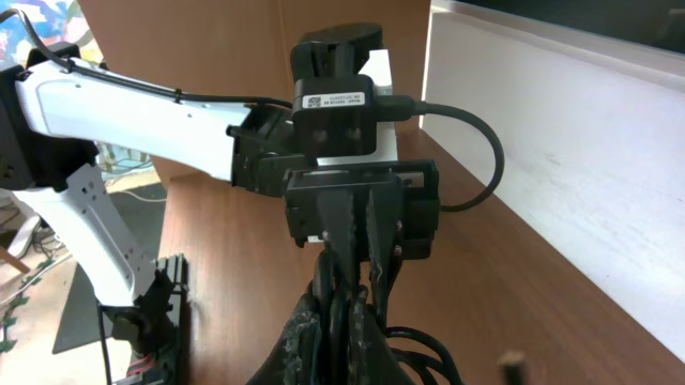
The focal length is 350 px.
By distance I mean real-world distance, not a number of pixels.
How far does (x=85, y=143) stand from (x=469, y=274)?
25.62 inches

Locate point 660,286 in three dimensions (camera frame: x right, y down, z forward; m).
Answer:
(0.497, 0.148, 0.534)

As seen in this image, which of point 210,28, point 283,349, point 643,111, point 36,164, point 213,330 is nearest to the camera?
point 283,349

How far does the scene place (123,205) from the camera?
2.210 metres

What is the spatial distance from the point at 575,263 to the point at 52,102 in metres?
0.840

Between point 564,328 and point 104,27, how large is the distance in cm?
107.4

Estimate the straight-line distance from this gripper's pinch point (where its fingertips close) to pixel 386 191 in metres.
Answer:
0.116

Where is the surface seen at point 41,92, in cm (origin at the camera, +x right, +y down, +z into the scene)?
(-24.9, -8.2, 28.6)

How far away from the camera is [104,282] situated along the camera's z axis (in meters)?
0.444

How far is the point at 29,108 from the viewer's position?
11.54 inches

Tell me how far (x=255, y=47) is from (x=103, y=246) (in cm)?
62.3

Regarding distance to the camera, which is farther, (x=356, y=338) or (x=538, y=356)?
(x=538, y=356)

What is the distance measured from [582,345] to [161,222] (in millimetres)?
2092

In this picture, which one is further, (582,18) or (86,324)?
(86,324)

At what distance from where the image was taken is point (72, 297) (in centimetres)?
169.1

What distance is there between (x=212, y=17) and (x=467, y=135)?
70.0 centimetres

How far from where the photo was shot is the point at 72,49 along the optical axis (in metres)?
0.330

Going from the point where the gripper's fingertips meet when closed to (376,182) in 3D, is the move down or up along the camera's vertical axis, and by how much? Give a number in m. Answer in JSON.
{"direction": "up", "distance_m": 0.040}

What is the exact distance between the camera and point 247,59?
870 mm

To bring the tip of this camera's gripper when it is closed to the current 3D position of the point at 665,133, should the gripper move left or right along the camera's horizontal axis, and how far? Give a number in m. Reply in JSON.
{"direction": "right", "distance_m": 0.459}

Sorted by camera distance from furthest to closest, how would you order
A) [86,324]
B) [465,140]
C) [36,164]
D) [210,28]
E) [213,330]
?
[86,324] → [465,140] → [210,28] → [213,330] → [36,164]

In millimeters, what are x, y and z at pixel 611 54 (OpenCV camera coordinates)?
(430, -217, 545)

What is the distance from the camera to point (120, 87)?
11.69 inches

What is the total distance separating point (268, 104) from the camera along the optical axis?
0.337 metres

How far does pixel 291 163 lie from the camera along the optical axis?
0.931 feet

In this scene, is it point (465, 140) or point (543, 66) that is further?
point (465, 140)

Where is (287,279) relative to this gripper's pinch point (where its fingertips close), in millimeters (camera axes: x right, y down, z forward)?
(-105, 142, 598)
